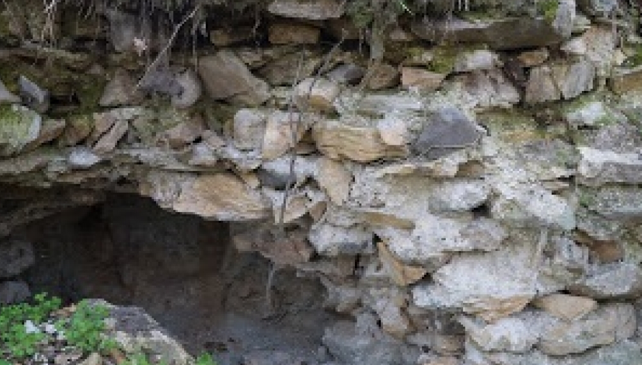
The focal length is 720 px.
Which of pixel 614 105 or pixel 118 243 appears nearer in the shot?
pixel 614 105

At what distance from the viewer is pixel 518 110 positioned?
2.74 meters

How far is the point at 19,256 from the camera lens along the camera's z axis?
3578 millimetres

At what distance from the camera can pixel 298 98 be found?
9.31ft

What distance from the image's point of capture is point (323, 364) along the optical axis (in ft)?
11.3

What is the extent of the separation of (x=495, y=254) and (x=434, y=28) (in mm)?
862

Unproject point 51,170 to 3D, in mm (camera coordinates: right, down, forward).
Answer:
(-1125, -50, 3042)

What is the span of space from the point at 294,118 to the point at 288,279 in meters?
1.13

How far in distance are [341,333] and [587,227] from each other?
135cm

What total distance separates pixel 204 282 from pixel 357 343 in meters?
1.04

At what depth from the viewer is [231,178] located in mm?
3051

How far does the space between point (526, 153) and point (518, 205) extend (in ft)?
0.70

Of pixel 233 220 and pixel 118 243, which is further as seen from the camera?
pixel 118 243

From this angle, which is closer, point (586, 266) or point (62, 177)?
point (586, 266)

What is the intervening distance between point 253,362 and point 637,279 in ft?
6.03

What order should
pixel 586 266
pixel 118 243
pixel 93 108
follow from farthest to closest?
pixel 118 243 → pixel 93 108 → pixel 586 266

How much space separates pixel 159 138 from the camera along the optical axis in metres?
3.02

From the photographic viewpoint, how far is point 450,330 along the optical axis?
289 centimetres

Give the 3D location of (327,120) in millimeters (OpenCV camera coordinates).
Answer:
(24, -242, 2800)

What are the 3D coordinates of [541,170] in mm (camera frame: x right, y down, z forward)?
(799, -43, 2601)

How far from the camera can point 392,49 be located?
272cm

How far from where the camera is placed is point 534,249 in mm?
2624

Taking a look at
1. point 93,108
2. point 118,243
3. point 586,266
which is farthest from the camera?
point 118,243
